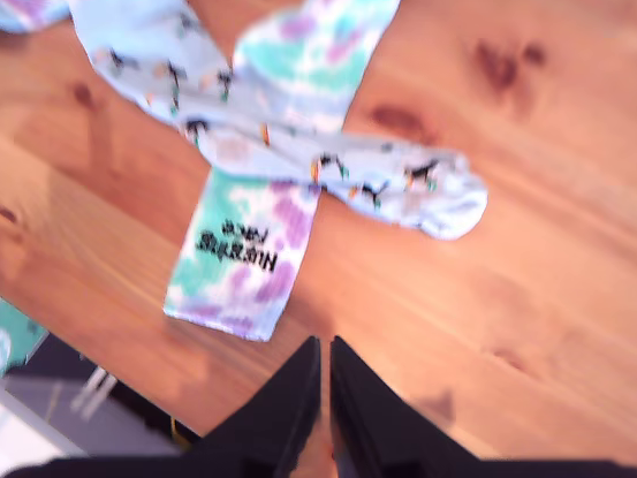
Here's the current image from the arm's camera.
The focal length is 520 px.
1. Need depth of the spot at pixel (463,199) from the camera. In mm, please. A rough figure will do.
314
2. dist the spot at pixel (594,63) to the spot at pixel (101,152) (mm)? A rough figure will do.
337
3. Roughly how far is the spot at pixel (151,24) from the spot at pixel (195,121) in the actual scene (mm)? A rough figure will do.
82
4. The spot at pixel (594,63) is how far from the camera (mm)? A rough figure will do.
355
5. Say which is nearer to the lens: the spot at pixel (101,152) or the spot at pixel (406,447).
spot at pixel (406,447)
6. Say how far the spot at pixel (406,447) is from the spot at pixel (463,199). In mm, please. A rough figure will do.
251
